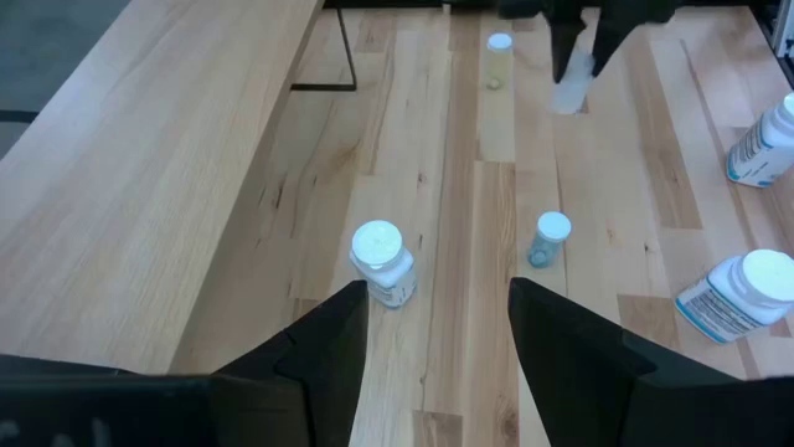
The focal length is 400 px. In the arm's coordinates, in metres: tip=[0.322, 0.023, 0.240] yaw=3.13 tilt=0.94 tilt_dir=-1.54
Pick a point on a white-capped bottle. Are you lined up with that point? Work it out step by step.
White-capped bottle: pixel (762, 153)
Spot straight below the gripper: (436, 426)
Gap right in the picture: about 0.314 m
Gap up in the picture: about 0.217 m
Picture right, in the arm's axes = (cos(yaw), sin(yaw)) = (cos(3.13), sin(3.13)) = (-1.000, 0.012)
Picture up, in the arm's axes = (-sin(yaw), cos(yaw)) = (-0.012, -1.000)
Move = gap right * picture right + gap up * picture up = 0.314 * (-1.000, 0.012) + 0.217 * (-0.012, -1.000) = (-0.317, -0.213) m
New position = tip + move = (0.322, 0.023) + (-0.317, -0.213) = (0.005, -0.190) m
Length of the move = sqrt((-0.317)^2 + (-0.213)^2) = 0.382 m
Lined up (within 0.02 m)? 0.382 >= 0.02, so no
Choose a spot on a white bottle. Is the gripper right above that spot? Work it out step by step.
White bottle: pixel (740, 298)
Spot straight below the gripper: (436, 426)
Gap right in the picture: about 0.221 m
Gap up in the picture: about 0.071 m
Picture right, in the arm's axes = (cos(yaw), sin(yaw)) = (cos(3.13), sin(3.13)) = (-1.000, 0.012)
Picture up, in the arm's axes = (-sin(yaw), cos(yaw)) = (-0.012, -1.000)
Move = gap right * picture right + gap up * picture up = 0.221 * (-1.000, 0.012) + 0.071 * (-0.012, -1.000) = (-0.222, -0.068) m
New position = tip + move = (0.322, 0.023) + (-0.222, -0.068) = (0.100, -0.045) m
Length of the move = sqrt((-0.222)^2 + (-0.068)^2) = 0.232 m
Lined up (within 0.02 m)? 0.232 >= 0.02, so no
